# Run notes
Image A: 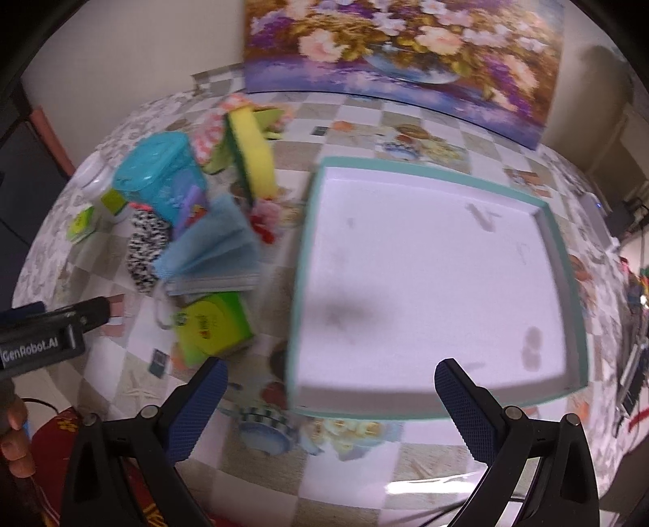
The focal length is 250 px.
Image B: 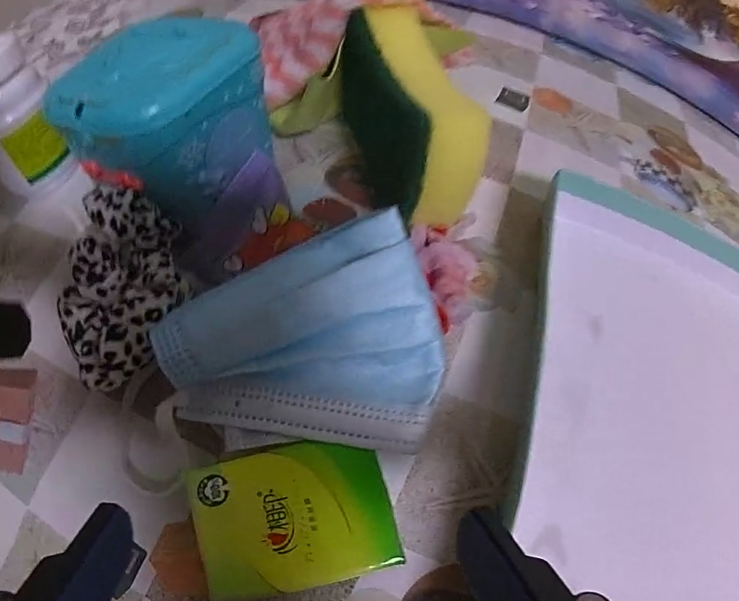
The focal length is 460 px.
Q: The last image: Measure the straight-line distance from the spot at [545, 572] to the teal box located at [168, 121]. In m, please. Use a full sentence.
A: The actual distance between the spot at [545, 572] and the teal box located at [168, 121] is close to 0.172 meters.
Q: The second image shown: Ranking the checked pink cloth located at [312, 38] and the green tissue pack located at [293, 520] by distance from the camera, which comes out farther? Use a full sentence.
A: Between the checked pink cloth located at [312, 38] and the green tissue pack located at [293, 520], the one lying at greater depth is the checked pink cloth.
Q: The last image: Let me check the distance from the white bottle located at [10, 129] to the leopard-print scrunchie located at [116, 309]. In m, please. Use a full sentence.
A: Taking depth into account, the white bottle located at [10, 129] and the leopard-print scrunchie located at [116, 309] are 0.146 meters apart.
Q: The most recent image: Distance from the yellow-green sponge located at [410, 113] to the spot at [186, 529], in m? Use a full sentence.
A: Between the spot at [186, 529] and the yellow-green sponge located at [410, 113], the distance is 0.171 meters.
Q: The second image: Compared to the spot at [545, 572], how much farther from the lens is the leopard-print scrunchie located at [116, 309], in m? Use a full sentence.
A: The depth of the leopard-print scrunchie located at [116, 309] exceeds that of the spot at [545, 572] by 0.075 meters.
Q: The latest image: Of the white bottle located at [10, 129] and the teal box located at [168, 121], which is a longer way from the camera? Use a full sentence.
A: Seen from the camera, of the white bottle located at [10, 129] and the teal box located at [168, 121] the further one is the white bottle.
